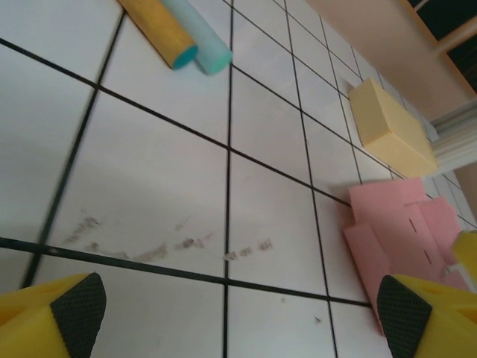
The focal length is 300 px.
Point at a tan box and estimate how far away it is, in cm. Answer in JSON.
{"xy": [391, 134], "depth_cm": 38.4}
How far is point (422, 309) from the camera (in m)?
0.07
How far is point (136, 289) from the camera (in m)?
0.14
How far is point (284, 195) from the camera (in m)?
0.25
